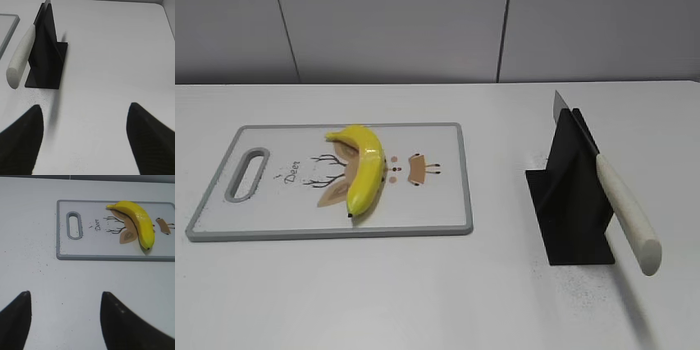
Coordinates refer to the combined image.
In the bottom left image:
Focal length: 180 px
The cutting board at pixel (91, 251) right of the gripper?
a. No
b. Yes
b
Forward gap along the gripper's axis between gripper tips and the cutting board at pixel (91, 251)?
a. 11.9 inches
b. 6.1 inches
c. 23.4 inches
a
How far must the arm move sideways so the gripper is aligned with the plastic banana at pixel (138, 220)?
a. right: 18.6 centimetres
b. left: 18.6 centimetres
a
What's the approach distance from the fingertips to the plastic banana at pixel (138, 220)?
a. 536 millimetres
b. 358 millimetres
b
